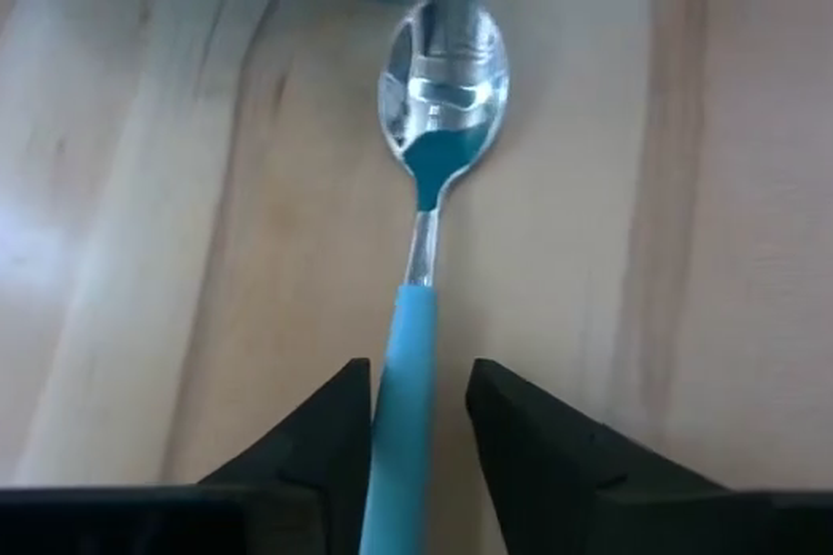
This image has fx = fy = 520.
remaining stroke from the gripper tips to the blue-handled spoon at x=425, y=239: 1 centimeter
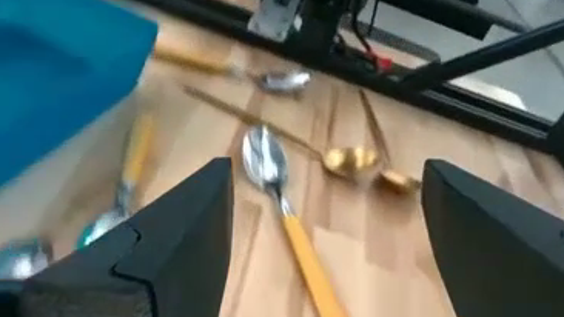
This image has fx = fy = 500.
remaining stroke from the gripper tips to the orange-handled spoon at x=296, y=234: 22 centimeters
